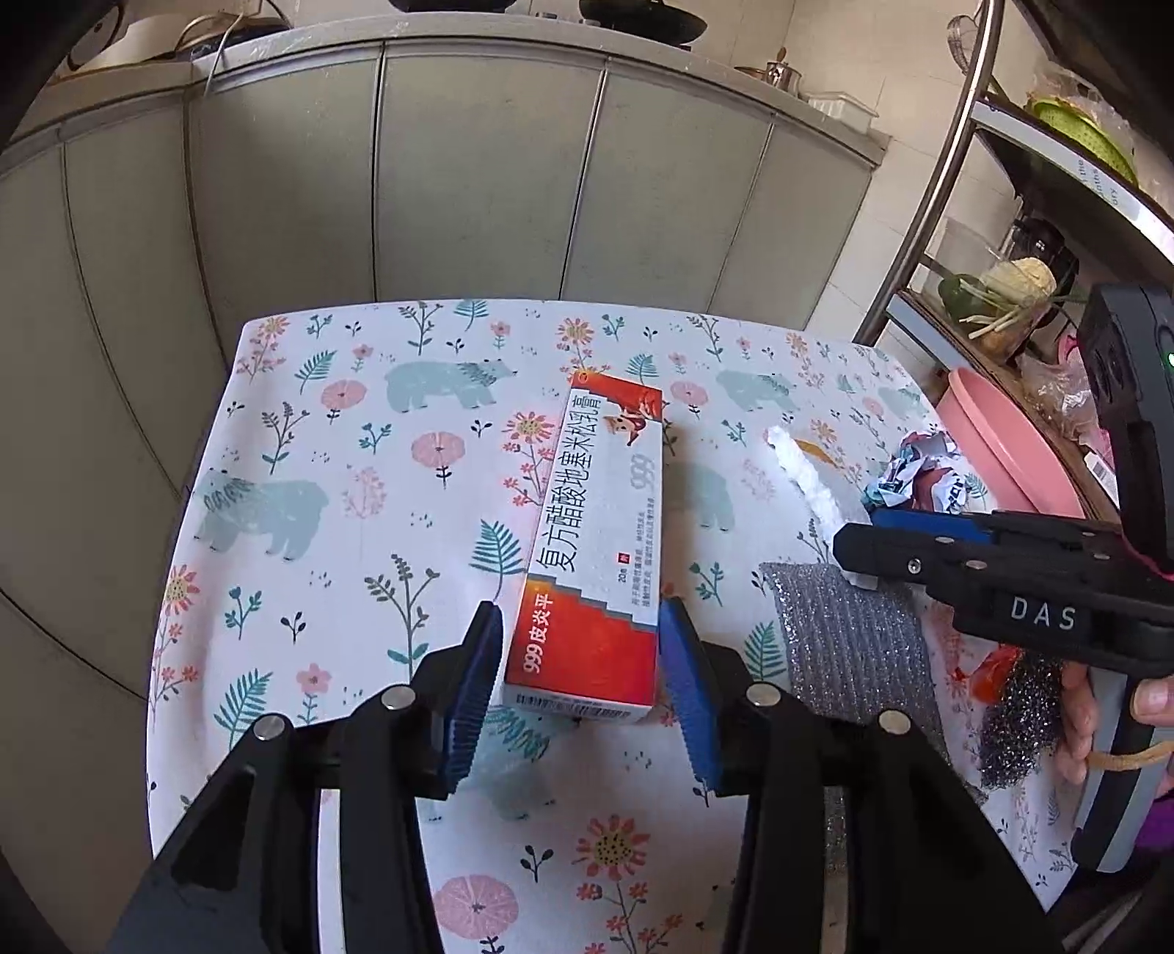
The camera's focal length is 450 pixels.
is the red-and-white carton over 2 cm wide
yep

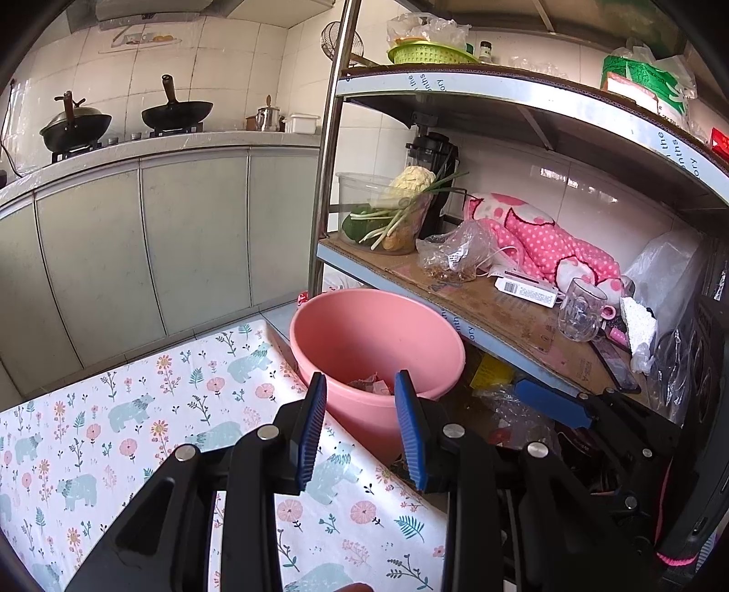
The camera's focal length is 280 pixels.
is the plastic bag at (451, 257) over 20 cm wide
nope

